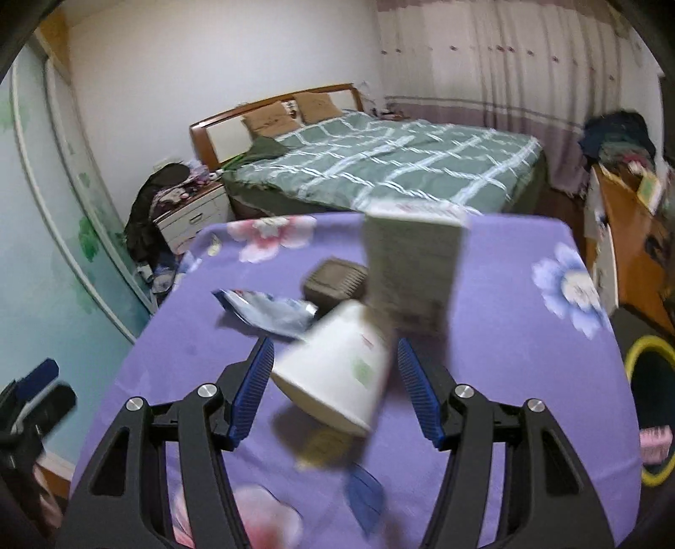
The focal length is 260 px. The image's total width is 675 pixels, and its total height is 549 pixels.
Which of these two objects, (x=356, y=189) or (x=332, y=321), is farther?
(x=356, y=189)

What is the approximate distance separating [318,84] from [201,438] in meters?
3.01

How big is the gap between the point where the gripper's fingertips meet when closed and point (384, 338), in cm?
7.0

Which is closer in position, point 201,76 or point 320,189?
point 320,189

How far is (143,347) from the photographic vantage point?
0.27 meters

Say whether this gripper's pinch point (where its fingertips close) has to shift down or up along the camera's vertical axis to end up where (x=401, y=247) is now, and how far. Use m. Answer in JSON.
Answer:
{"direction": "up", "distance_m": 0.056}

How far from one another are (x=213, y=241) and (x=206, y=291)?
0.445 feet

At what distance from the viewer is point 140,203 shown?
1450 mm

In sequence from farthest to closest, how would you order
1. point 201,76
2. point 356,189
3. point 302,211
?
point 201,76 → point 302,211 → point 356,189

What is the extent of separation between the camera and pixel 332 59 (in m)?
2.15

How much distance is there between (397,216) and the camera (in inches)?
6.60

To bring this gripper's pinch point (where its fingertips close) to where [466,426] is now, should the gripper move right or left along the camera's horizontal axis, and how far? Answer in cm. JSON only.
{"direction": "right", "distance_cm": 3.6}

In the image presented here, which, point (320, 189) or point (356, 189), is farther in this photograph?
point (320, 189)

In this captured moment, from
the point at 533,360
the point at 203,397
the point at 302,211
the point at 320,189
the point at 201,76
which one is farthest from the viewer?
the point at 201,76

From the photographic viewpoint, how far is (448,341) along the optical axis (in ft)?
0.71

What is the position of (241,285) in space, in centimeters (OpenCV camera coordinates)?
(-12.6, 1.3, 33.4)

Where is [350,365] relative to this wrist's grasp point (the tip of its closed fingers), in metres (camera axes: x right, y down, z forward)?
(0.009, 0.023, 0.035)

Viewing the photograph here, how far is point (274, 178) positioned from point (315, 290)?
1.15 metres

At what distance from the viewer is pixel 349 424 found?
15.4cm

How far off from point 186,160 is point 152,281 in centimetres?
104.5

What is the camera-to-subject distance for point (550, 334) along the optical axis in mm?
186

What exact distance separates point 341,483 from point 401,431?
6.0 cm

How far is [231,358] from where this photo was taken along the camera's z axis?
24.4cm

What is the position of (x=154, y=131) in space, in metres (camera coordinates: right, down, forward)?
(-1.469, -1.175, 1.480)

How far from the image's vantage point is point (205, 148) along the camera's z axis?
1780mm

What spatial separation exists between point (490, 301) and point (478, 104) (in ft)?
9.79

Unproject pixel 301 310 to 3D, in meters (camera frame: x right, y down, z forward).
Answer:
(-0.034, 0.034, 0.257)
